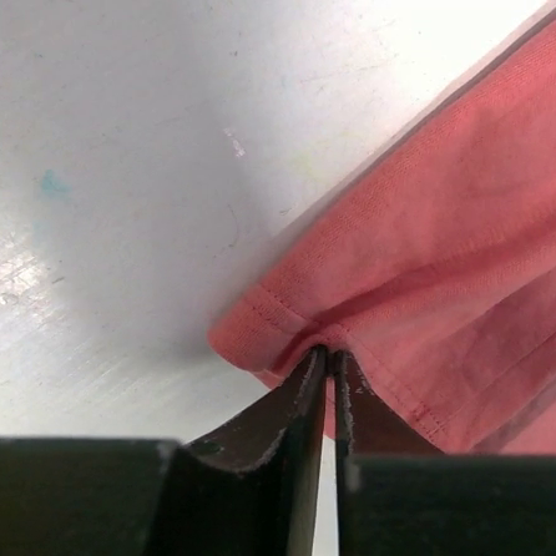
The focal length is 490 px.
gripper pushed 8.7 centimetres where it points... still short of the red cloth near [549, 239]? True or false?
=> false
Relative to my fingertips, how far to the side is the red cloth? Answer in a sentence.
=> I'd say 7.5 centimetres right.
